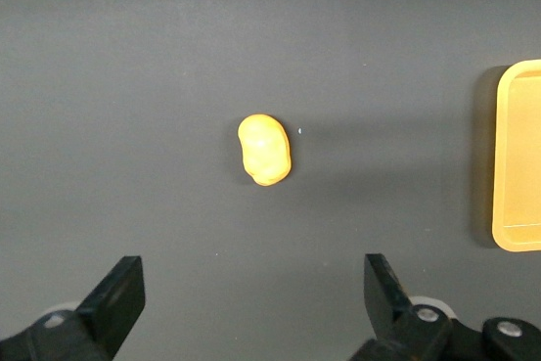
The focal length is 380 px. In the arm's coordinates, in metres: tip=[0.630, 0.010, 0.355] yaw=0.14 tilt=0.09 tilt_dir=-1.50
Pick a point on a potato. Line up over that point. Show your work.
Potato: at (264, 150)
Going straight down, the gripper lands at: (272, 143)
Error right in the picture ~ -0.009 m
Error up in the picture ~ -0.009 m
Picture right, in the arm's axes = (cos(yaw), sin(yaw)) = (cos(0.14), sin(0.14)) = (0.990, 0.140)
Picture up, in the arm's axes = (-sin(yaw), cos(yaw)) = (-0.140, 0.990)
Move = error right * picture right + error up * picture up = -0.009 * (0.990, 0.140) + (-0.009) * (-0.140, 0.990) = (-0.008, -0.010) m
Goal = tip + move = (0.630, 0.010) + (-0.008, -0.010) = (0.622, 0.000) m
Length of the move = sqrt((-0.008)**2 + (-0.010)**2) = 0.013 m
Lined up before the move (within 0.02 m)? 0.013 < 0.02, so yes
